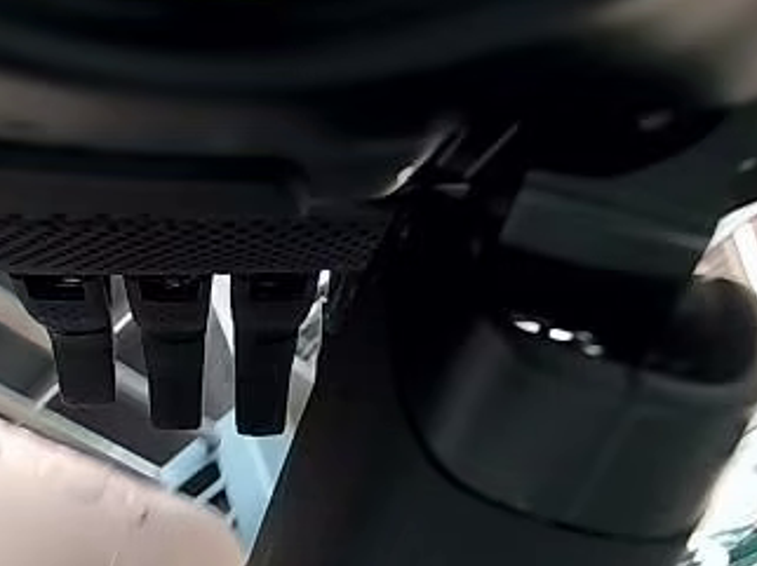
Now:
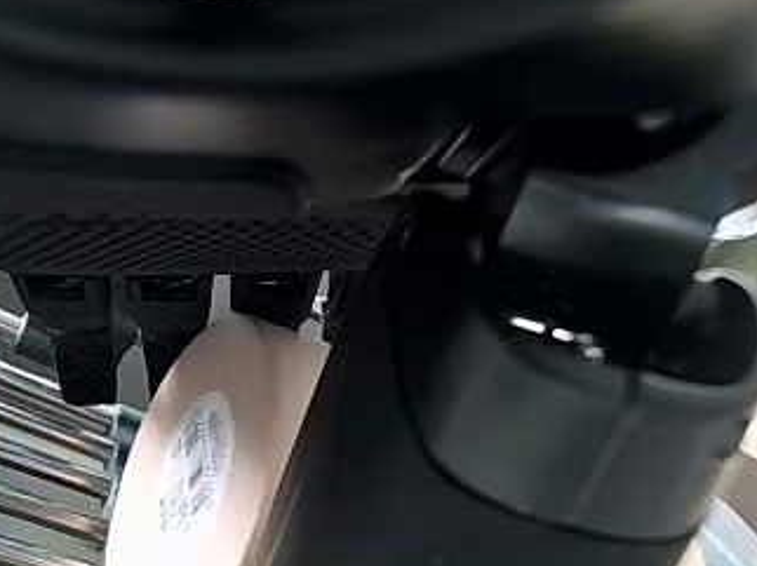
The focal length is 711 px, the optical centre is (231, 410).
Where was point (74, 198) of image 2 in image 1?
on the gripper
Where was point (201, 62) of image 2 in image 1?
on the gripper
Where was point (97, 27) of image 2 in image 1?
on the gripper
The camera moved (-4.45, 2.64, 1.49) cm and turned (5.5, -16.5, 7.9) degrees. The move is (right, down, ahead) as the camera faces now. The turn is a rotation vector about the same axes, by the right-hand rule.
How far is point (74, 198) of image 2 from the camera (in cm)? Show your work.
In image 1: it moves with the camera, so can't triangulate
Estimated depth ~ 6.3 cm
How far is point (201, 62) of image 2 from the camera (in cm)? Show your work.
In image 1: it moves with the camera, so can't triangulate
Estimated depth ~ 4.9 cm
